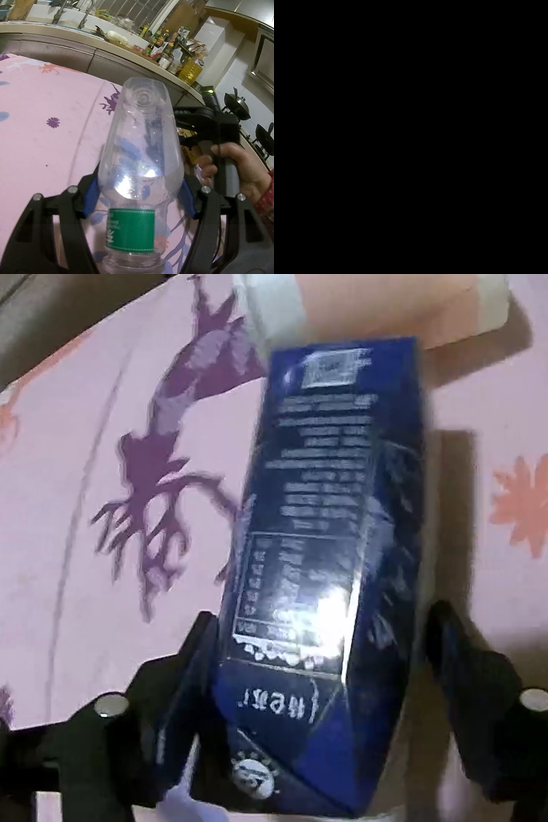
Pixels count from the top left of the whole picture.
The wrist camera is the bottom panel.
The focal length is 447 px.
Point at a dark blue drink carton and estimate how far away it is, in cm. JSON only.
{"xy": [333, 505], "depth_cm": 9.7}
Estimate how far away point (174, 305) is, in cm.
26.4
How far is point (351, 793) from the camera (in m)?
0.077
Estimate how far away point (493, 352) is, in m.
0.148
